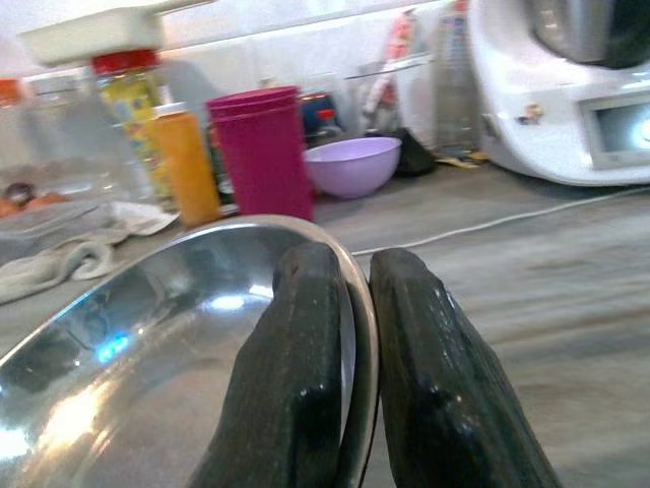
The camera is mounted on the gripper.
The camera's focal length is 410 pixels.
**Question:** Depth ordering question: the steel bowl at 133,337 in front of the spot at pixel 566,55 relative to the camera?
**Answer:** yes

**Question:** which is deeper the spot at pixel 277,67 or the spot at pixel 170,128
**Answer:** the spot at pixel 277,67

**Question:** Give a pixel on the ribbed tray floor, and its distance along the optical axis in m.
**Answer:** not in this picture

